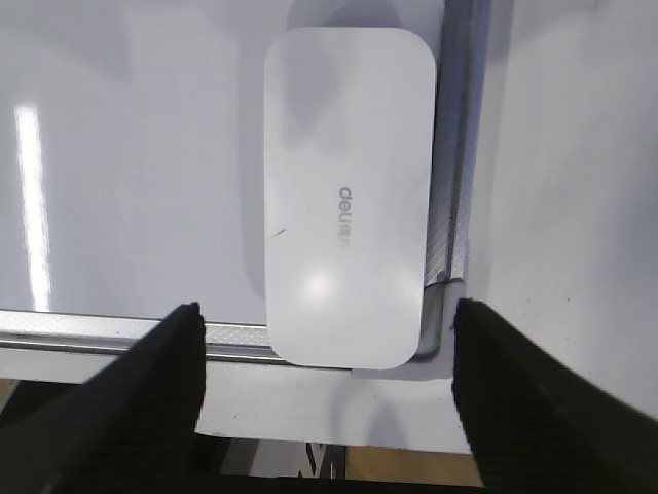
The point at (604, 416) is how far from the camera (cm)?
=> 7.3 cm.
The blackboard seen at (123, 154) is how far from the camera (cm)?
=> 22.5 cm.
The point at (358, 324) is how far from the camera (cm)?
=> 19.9 cm.
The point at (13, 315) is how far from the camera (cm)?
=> 24.3 cm.
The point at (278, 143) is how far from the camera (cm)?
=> 18.4 cm.
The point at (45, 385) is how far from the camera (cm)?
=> 26.6 cm.
